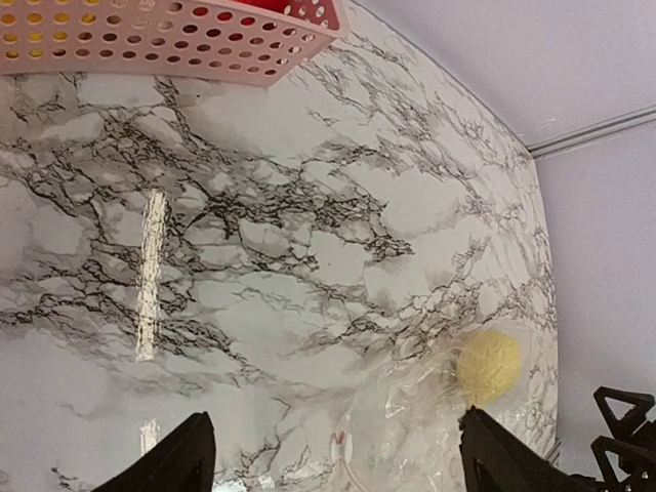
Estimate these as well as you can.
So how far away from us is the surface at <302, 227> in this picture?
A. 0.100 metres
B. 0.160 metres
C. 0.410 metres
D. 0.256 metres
D
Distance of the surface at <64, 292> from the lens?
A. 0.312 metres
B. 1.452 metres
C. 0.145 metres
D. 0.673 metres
C
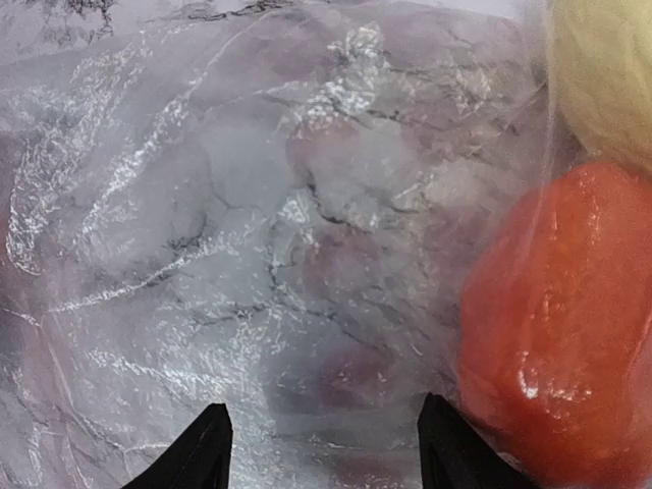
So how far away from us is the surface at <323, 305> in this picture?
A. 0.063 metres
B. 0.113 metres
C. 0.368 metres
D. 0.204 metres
B
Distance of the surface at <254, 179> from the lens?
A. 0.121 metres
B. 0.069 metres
A
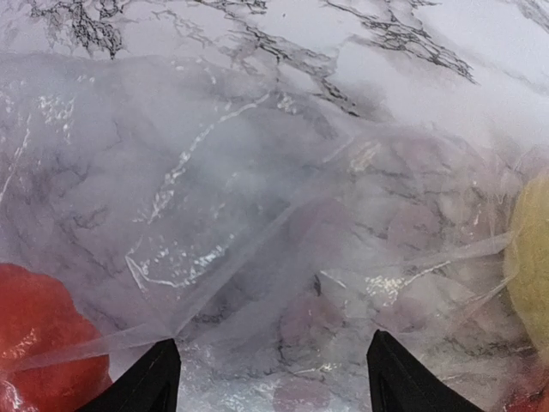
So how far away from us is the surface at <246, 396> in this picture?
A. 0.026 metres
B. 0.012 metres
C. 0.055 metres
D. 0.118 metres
D
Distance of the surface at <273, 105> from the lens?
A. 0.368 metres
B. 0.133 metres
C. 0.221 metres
B
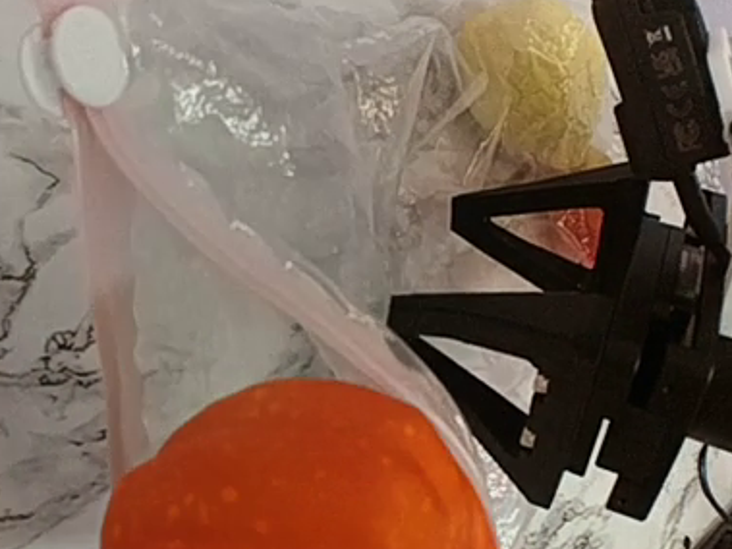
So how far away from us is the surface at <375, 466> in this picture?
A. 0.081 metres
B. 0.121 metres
A
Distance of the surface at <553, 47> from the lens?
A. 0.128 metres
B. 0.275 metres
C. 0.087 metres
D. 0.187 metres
B
